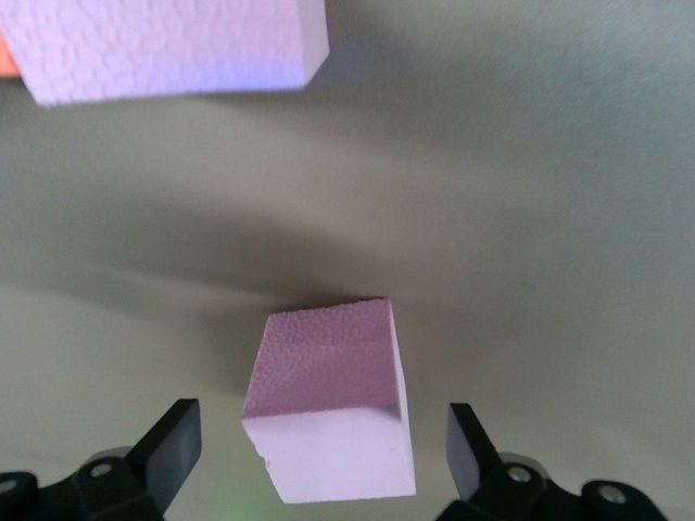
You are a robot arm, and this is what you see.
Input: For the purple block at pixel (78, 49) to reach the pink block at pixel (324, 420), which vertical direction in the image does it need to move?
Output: down
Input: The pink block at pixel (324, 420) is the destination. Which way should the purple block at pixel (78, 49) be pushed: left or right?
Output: right
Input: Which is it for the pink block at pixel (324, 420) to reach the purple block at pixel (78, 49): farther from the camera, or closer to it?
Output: closer
